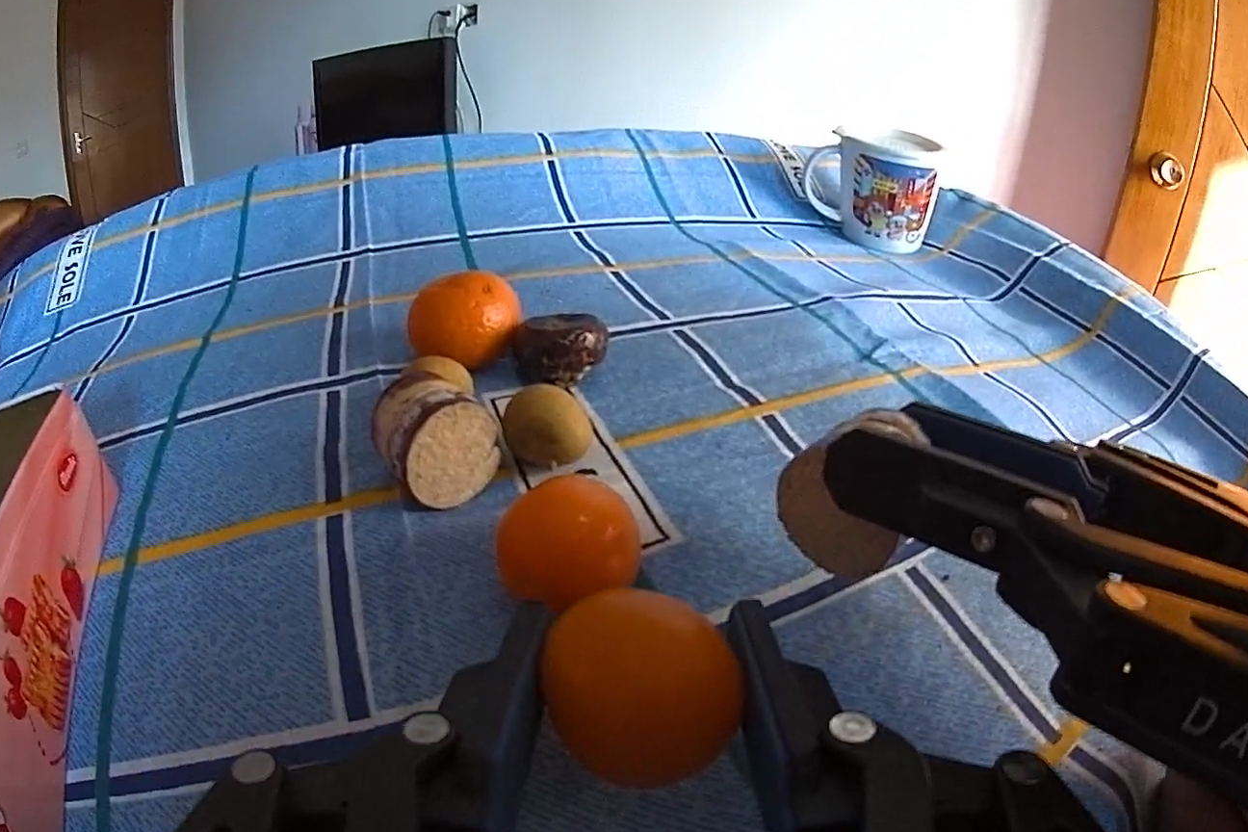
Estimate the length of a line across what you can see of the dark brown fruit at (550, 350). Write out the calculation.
Real span ≈ 3.8 cm
Endpoints: (508, 350), (607, 350)
Span in the image = 607 − 508 = 99 px
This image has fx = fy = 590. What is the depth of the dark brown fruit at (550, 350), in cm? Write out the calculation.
Distance from the camera = focal length × real span ÷ span in the image = 590 × 3.8 ÷ 99 = 22.6 cm
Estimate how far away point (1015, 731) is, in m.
0.119
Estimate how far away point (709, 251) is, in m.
0.364
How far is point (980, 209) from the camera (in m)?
0.435
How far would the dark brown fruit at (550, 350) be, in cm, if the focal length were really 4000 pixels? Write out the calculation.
Distance from the camera = focal length × real span ÷ span in the image = 4000 × 3.8 ÷ 99 = 153.5 cm
